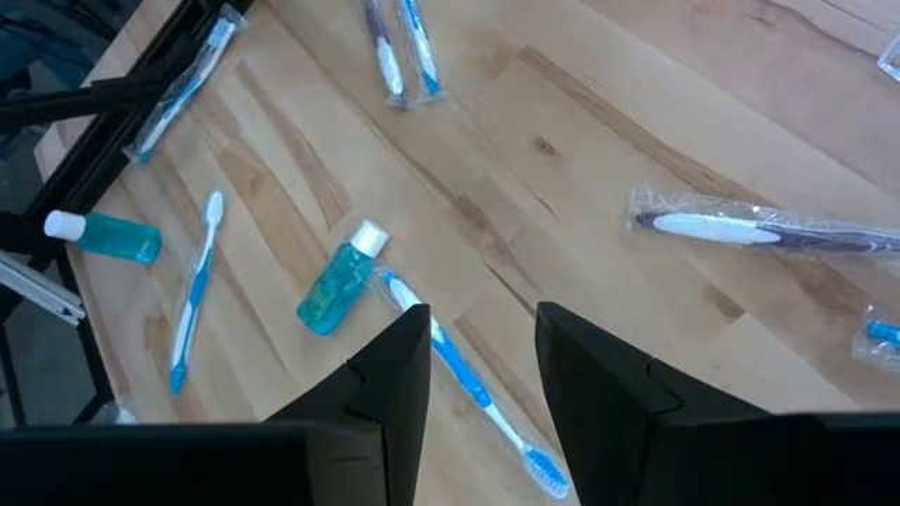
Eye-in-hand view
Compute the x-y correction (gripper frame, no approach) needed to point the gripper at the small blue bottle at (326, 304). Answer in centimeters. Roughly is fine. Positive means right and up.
(-10, -10)
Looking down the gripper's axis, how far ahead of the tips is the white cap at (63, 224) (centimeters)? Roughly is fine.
28
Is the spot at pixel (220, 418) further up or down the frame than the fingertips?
down
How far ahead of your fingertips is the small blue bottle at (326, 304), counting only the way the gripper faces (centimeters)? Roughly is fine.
21
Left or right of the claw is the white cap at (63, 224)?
left
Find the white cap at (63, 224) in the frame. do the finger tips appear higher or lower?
lower
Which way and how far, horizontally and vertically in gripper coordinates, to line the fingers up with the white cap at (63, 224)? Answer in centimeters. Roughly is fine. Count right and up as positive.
(-34, -6)
